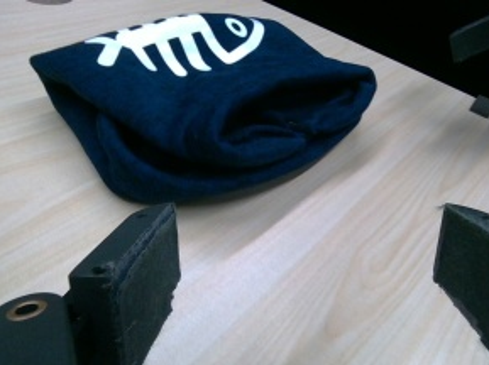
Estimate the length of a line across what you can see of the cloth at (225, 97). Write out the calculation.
Real size ≈ 19.9 cm
Endpoints: (76, 135), (357, 65)
Size in pixels = √((357 − 76)² + (135 − 65)²) = 290 px
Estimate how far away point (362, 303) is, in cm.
19.3
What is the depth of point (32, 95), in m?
0.270
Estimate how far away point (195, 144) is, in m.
0.190
